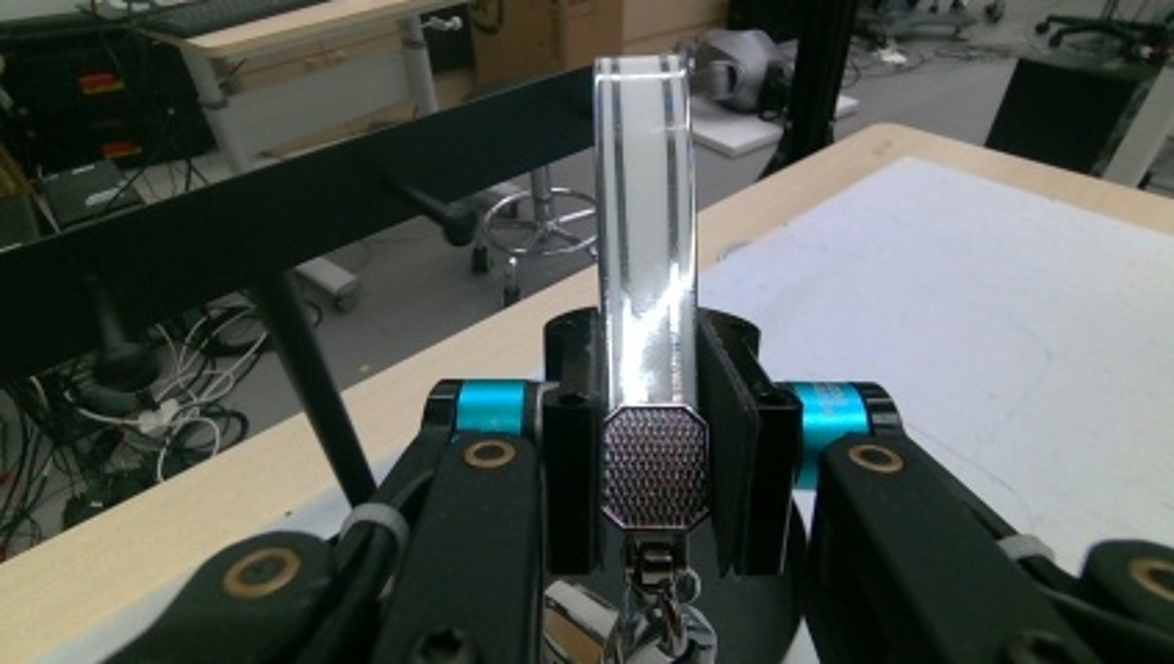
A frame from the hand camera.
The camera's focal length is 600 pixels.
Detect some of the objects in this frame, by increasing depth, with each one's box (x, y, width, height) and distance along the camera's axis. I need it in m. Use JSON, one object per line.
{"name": "wooden desk", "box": [0, 124, 1174, 537], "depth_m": 0.283}
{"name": "white paper sheet", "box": [701, 160, 473, 413], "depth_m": 0.368}
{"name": "wooden desk", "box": [158, 0, 304, 310], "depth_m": 1.518}
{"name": "rolling stool", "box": [473, 166, 122, 141], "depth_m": 1.584}

